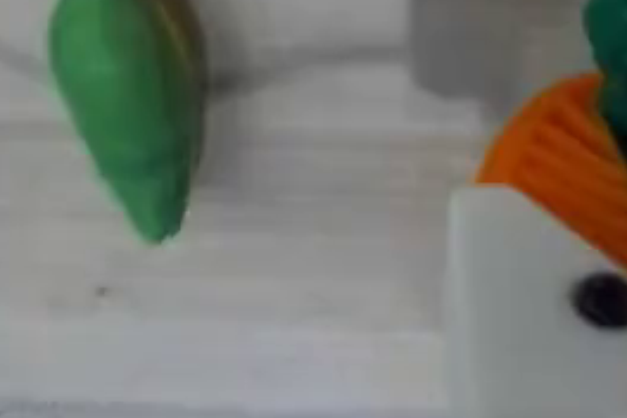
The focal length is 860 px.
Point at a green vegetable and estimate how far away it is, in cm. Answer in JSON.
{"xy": [124, 58], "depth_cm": 20.6}
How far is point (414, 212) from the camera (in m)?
0.271
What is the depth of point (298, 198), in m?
0.268
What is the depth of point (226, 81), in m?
0.246
